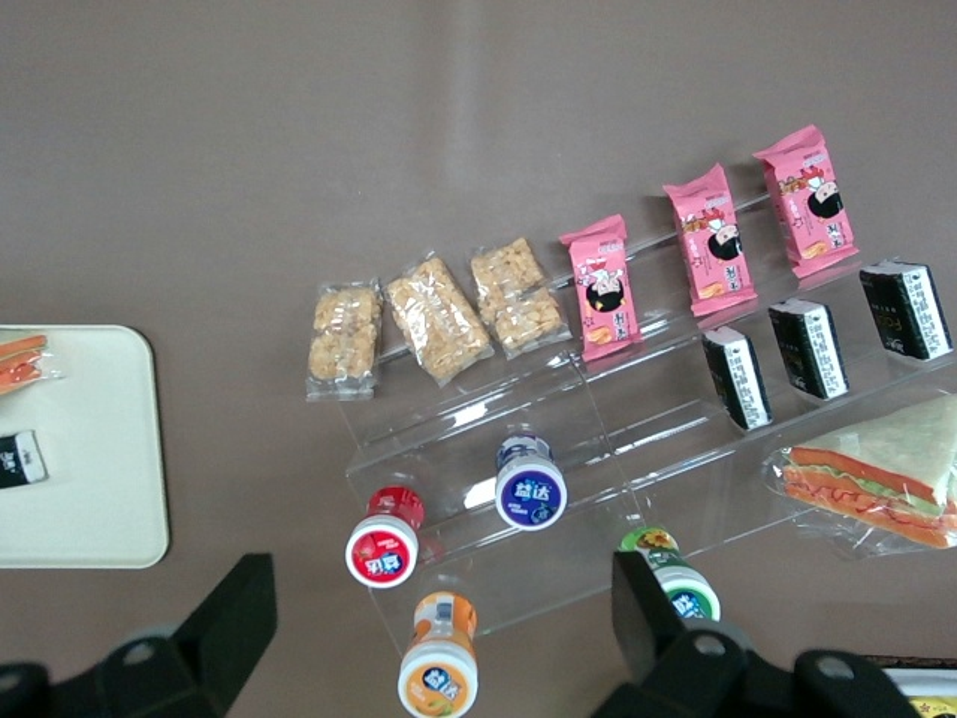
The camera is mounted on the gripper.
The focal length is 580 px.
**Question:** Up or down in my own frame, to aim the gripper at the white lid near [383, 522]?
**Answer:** Down.

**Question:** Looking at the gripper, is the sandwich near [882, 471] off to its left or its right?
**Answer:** Right.

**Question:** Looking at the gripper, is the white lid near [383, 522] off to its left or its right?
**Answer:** Left.

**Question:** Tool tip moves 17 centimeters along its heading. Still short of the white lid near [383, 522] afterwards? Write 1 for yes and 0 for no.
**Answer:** 1

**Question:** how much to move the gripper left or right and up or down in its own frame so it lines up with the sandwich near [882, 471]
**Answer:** Right by 0.270 meters, down by 0.048 meters.

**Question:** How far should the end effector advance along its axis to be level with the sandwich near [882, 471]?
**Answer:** 0.216 meters.

